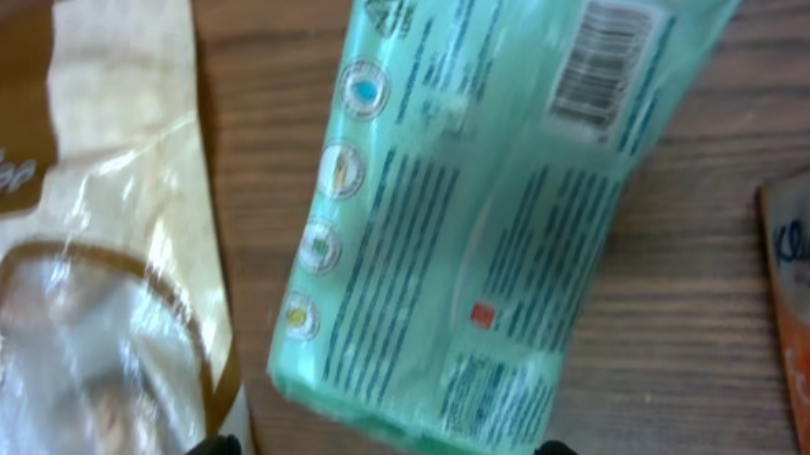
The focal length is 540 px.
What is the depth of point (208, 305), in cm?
16.4
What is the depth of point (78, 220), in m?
0.147
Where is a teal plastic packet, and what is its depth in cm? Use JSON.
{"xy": [517, 75], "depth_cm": 11.3}
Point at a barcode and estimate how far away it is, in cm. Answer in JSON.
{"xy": [616, 27], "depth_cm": 10.7}
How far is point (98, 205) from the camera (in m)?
0.147
